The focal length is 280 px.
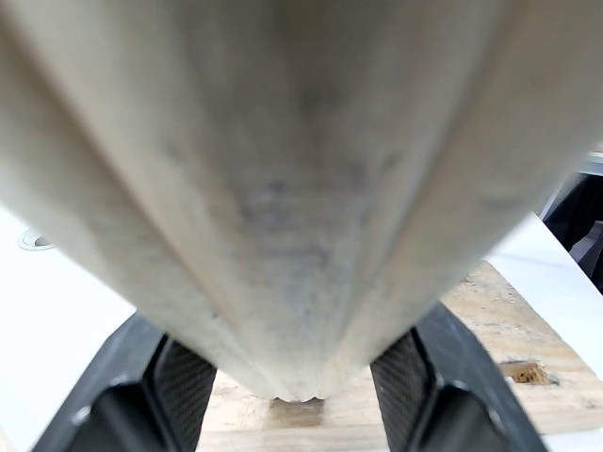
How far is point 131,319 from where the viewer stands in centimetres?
6.5

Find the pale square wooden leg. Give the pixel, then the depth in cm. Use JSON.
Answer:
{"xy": [283, 187], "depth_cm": 3.5}

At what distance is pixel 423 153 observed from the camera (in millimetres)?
34

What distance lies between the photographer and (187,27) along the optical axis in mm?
25

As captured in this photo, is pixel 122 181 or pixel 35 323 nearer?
pixel 122 181

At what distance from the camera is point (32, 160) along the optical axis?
0.03 meters

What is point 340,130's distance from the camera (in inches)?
1.22

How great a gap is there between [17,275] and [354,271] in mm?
330

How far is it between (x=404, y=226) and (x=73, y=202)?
44 millimetres

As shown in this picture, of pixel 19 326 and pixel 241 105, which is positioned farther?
pixel 19 326

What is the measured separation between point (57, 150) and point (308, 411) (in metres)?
0.11

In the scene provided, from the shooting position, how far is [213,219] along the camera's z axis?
0.04m

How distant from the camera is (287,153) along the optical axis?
0.03 m

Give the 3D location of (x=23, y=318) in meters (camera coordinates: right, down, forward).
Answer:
(-0.210, 0.059, 0.212)

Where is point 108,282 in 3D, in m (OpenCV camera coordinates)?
(-0.032, 0.007, 0.048)

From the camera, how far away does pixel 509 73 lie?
2.9 centimetres

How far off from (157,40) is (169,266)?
0.03m
